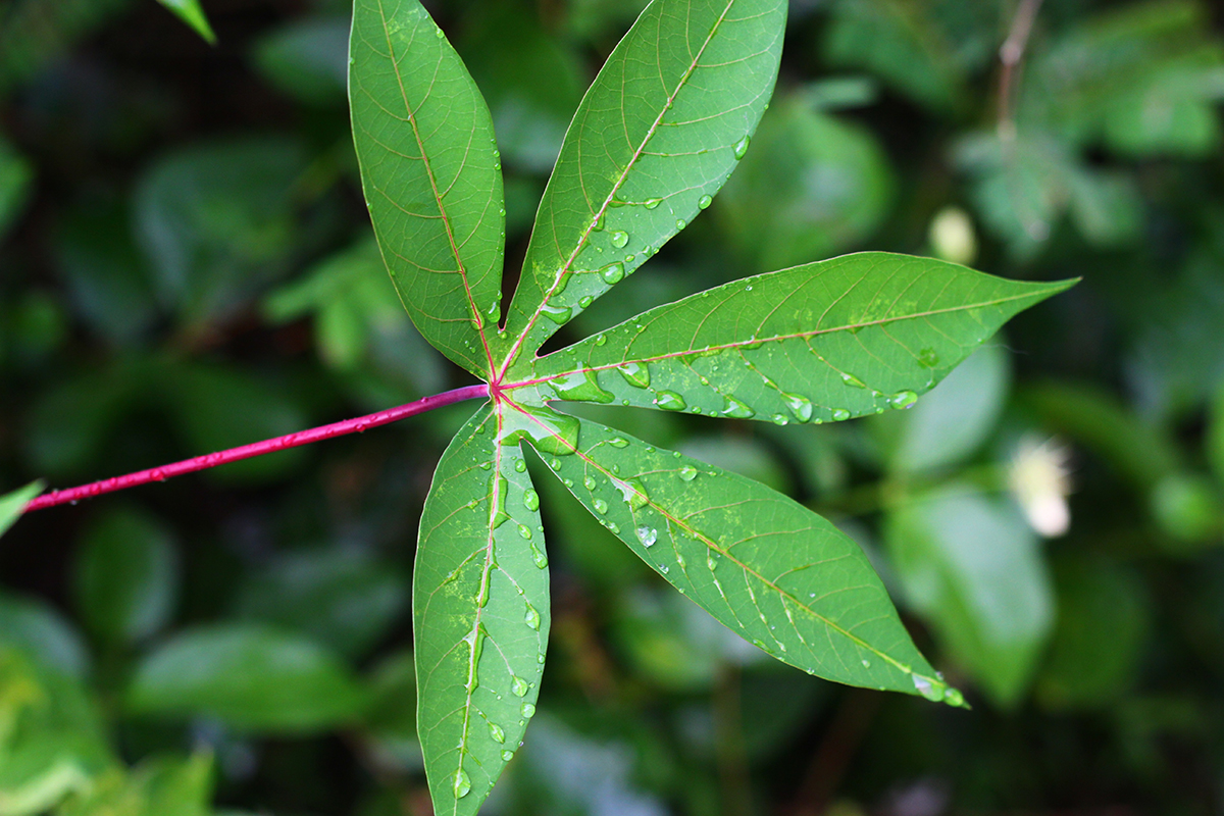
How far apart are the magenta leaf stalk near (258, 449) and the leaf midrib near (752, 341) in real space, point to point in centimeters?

9.9 centimetres

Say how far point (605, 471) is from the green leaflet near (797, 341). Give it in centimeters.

4.6 centimetres

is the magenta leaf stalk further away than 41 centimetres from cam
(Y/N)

N

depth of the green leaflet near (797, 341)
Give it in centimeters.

22.3 centimetres

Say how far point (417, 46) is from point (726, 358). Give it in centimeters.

8.3 centimetres

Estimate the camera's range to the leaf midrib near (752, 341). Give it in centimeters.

22.4 centimetres

